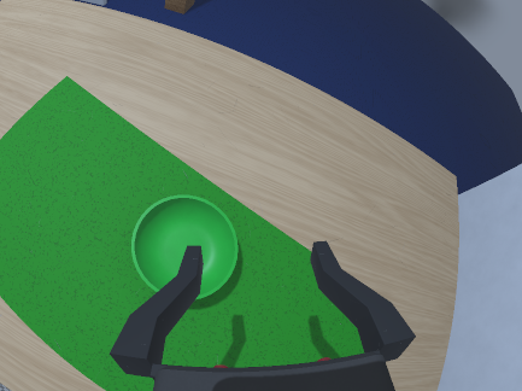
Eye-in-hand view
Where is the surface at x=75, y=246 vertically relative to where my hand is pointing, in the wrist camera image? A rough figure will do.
6 cm down
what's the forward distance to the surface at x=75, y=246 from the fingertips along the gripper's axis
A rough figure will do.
6 cm
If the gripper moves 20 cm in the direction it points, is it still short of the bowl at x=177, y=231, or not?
no
